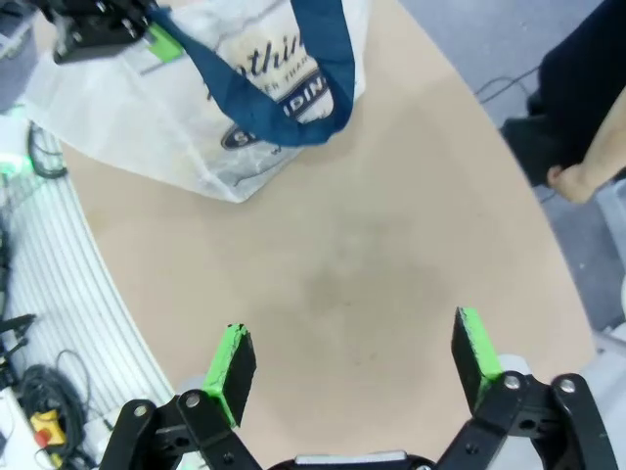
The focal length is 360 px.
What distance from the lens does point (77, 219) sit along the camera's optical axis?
0.548 metres

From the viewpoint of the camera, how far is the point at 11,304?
1.881ft

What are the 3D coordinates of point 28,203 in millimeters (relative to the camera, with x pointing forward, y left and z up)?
(573, 573, 87)

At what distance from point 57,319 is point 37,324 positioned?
0.070m

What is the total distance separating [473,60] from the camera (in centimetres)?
109.4

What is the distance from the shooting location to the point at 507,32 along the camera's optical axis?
1.075m

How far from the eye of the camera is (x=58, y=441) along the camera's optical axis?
20.76 inches

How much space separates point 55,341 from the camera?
54.7 centimetres

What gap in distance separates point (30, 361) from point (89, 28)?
0.708 m

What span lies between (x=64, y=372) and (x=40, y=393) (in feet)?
0.314

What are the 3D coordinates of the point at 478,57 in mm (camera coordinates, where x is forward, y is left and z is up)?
(1091, -634, 696)

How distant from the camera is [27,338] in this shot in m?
0.560

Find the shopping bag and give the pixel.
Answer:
(253, 88)

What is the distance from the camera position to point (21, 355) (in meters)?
0.562
